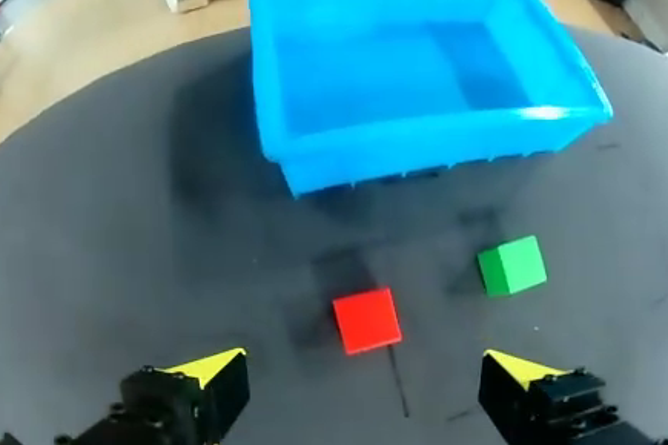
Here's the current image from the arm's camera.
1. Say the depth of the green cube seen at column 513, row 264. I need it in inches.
6.9 inches
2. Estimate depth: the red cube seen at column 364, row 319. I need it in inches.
6.4 inches
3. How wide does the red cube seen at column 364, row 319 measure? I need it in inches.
1.2 inches
